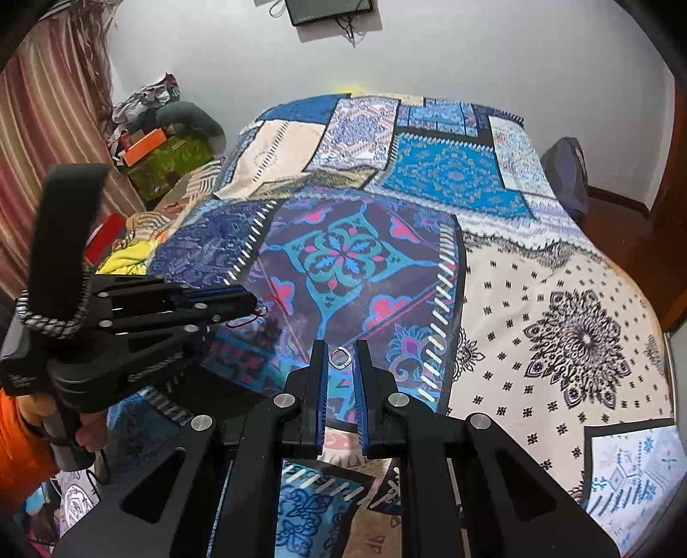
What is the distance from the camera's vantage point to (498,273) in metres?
0.191

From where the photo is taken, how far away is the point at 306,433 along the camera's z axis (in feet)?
0.204

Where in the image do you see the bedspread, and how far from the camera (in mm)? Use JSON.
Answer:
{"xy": [537, 301], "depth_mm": 168}

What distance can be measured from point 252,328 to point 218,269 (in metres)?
0.091

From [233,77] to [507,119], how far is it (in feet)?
4.750

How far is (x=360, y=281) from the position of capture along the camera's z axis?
8.44 inches

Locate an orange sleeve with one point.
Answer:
(19, 429)

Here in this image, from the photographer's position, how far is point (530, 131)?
0.935 metres

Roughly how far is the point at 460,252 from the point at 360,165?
33.4 cm

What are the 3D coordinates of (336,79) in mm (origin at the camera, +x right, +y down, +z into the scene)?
(8, -1046, 1064)

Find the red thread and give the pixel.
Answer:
[246, 322]

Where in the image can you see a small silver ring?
(340, 357)

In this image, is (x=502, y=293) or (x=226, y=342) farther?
(x=226, y=342)

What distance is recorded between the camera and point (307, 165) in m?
0.520

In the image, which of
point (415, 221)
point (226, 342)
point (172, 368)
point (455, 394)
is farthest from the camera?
point (415, 221)

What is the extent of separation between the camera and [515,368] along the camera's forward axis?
0.145 meters

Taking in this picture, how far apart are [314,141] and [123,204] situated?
5.245 feet

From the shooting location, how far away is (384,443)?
6.4 centimetres

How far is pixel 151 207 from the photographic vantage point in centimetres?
147.9

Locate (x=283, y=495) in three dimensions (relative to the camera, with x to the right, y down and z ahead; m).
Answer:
(-0.033, 0.133, 0.126)

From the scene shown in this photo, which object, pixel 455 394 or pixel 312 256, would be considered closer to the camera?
pixel 455 394
